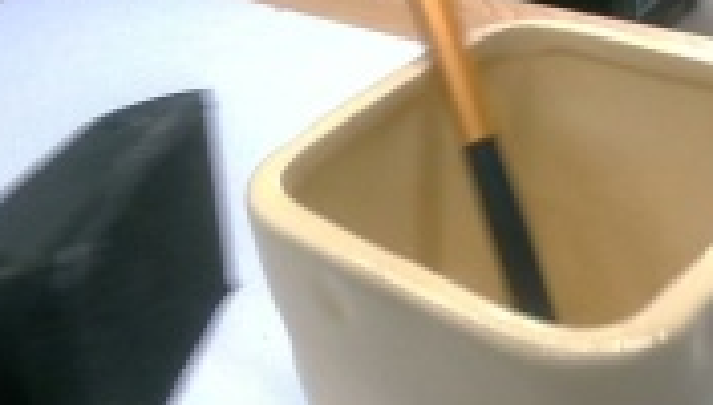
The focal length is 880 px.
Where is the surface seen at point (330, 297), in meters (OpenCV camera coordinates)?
(-0.003, 0.014, 0.138)

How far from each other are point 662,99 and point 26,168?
0.326 metres

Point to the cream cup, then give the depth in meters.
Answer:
[569,346], 0.108 meters

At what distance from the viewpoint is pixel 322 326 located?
0.478ft

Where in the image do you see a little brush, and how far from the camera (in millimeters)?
(459, 95), 173 millimeters

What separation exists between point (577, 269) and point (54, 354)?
5.97 inches

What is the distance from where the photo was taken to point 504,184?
0.174 metres

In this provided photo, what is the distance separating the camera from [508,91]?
0.189 metres

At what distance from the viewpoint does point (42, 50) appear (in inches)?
21.06

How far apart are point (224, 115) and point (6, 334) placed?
1.165ft

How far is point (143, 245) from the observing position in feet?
0.279

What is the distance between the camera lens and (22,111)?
1.546 feet

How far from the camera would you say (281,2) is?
57.0 centimetres

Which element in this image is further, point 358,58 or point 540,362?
point 358,58

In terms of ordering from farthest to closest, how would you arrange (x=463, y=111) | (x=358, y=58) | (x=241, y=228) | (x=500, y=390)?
(x=358, y=58), (x=241, y=228), (x=463, y=111), (x=500, y=390)

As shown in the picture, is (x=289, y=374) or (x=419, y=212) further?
(x=289, y=374)

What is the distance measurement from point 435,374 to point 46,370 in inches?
2.58

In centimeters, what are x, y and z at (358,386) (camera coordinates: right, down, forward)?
(0.1, 3.0, 14.8)

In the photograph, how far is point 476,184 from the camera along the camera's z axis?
0.575 feet
